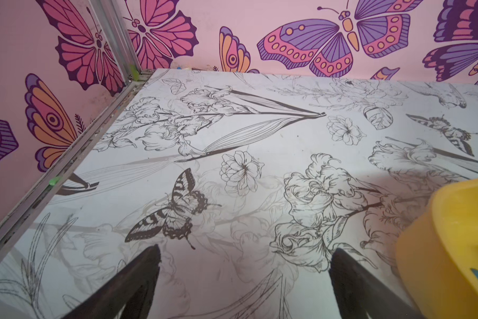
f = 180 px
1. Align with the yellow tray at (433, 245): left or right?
Should be right.
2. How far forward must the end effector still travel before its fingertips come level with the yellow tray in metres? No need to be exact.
Approx. 0.02 m.
